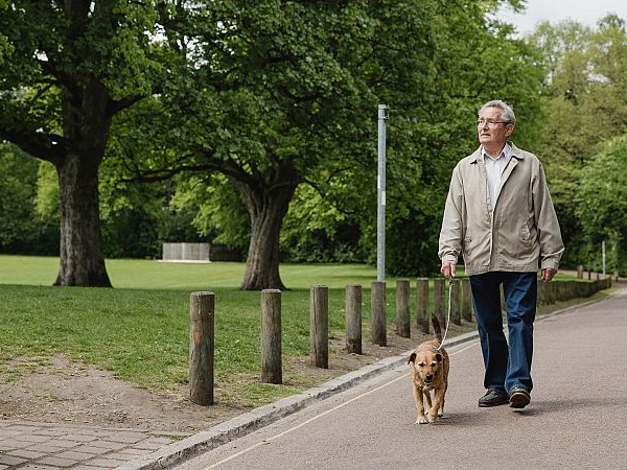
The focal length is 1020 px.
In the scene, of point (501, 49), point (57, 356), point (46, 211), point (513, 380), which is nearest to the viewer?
point (513, 380)

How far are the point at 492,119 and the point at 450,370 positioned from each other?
4.32 metres

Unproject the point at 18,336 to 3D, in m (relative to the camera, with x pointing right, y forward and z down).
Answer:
(-3.15, 10.87, 1.09)

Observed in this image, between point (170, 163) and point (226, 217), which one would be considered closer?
point (170, 163)

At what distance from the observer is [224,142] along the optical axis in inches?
835

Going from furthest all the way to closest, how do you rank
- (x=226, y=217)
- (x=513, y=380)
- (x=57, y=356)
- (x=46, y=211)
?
(x=46, y=211) → (x=226, y=217) → (x=57, y=356) → (x=513, y=380)

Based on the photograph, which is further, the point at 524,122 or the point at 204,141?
the point at 524,122

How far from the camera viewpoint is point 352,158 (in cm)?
2509

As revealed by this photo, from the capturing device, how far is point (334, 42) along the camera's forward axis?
24.3 metres

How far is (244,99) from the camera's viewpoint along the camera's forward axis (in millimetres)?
21794

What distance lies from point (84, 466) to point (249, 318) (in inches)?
387

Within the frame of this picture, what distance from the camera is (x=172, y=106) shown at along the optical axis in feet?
70.7

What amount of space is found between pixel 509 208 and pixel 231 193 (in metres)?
29.6

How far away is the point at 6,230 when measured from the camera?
76.4m

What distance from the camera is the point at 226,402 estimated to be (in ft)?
27.7

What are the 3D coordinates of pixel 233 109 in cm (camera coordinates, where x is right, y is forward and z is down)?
(-170, 2158, -267)

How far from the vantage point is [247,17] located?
844 inches

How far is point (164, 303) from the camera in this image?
17537 mm

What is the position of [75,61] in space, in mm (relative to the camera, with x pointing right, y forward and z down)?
(-4871, 20853, -3565)

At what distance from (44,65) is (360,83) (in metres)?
7.44

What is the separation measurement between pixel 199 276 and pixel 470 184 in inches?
1561

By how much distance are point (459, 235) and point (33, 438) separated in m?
3.37
